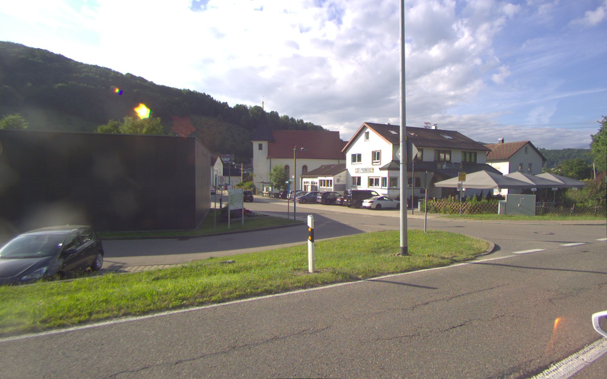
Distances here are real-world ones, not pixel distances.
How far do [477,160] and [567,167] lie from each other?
37.5 feet

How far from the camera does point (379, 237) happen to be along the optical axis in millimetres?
12296

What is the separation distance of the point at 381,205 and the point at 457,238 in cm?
2273

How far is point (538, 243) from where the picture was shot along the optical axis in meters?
10.0

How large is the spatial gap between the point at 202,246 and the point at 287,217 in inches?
327

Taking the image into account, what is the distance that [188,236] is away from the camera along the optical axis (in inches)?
645

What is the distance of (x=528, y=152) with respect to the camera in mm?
50075

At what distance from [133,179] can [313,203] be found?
2169 cm

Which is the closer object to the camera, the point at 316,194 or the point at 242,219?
the point at 242,219

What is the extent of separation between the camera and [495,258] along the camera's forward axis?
7323 millimetres

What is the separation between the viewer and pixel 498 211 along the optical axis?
23417mm

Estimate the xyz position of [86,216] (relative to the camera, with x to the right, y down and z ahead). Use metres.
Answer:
(-12.94, 1.38, 18.33)

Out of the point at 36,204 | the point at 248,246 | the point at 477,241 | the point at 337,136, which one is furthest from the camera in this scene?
the point at 337,136

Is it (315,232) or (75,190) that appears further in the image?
(75,190)

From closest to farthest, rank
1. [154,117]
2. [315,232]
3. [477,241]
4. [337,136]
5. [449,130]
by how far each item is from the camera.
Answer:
[477,241], [315,232], [449,130], [154,117], [337,136]

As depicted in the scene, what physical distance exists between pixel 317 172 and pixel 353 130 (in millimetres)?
9214

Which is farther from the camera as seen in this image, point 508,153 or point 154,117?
point 154,117

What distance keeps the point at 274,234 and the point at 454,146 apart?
3290 centimetres

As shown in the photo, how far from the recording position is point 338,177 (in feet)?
147

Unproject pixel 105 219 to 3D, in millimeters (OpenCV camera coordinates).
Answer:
(-11938, 1583, 18555)

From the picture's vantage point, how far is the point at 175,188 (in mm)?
19445

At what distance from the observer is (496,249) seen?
8.66 meters

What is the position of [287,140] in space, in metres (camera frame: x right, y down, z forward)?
(-4.17, -11.10, 70.30)
